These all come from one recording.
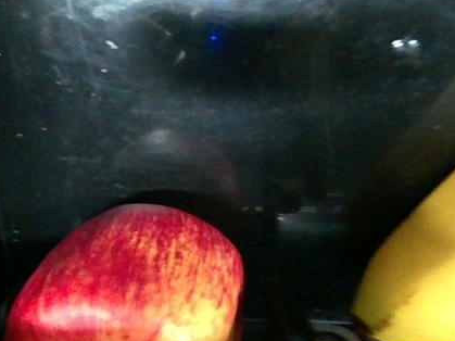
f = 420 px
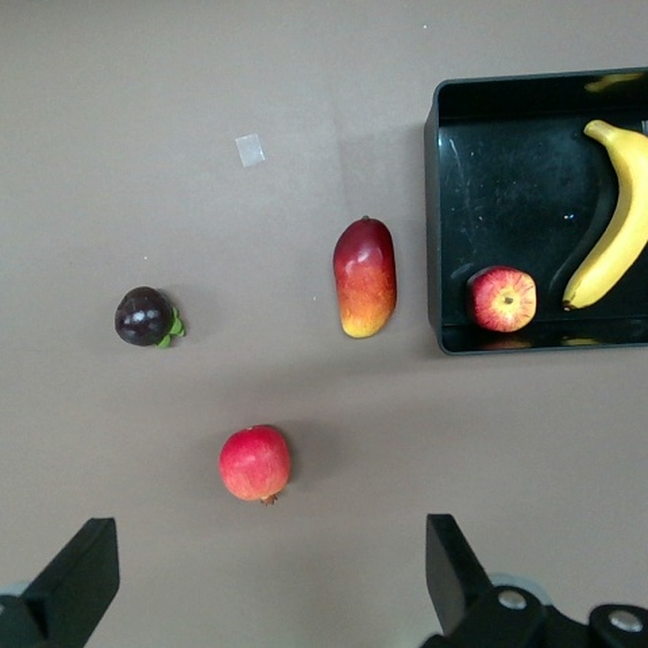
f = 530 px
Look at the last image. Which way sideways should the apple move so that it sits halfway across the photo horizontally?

left

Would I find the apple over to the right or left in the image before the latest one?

left

